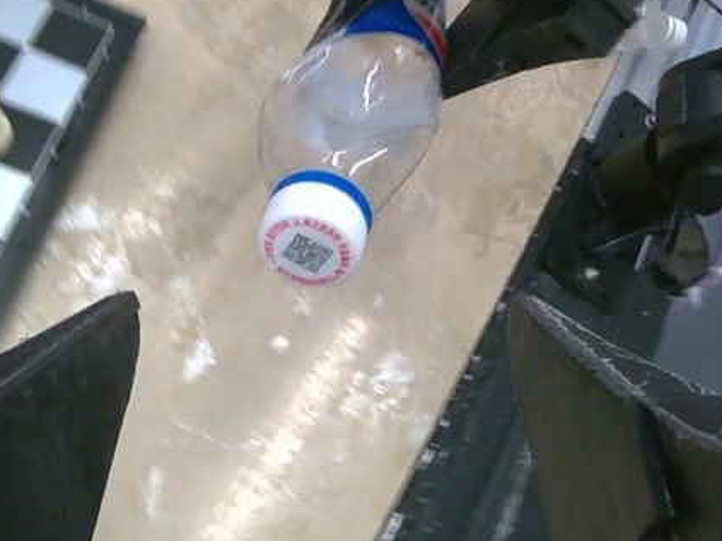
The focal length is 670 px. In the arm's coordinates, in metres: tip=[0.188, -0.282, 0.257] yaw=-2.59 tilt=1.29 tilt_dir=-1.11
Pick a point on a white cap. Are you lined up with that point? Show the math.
White cap: pixel (318, 219)
Where the gripper would land if it went straight down: (191, 424)
Offset right in the image ~ 0.003 m
Offset up in the image ~ 0.028 m
Image right, in the arm's axes = (cos(yaw), sin(yaw)) = (cos(-2.59), sin(-2.59)) = (-0.852, -0.524)
Image up, in the arm's axes = (-sin(yaw), cos(yaw)) = (0.524, -0.852)
Move = offset right * image right + offset up * image up = 0.003 * (-0.852, -0.524) + 0.028 * (0.524, -0.852) = (0.012, -0.025) m
Target = tip + move = (0.188, -0.282) + (0.012, -0.025) = (0.200, -0.307) m
Length of the move = sqrt(0.012**2 + (-0.025)**2) = 0.028 m
Lined up (within 0.02 m)? 0.028 >= 0.02, so no
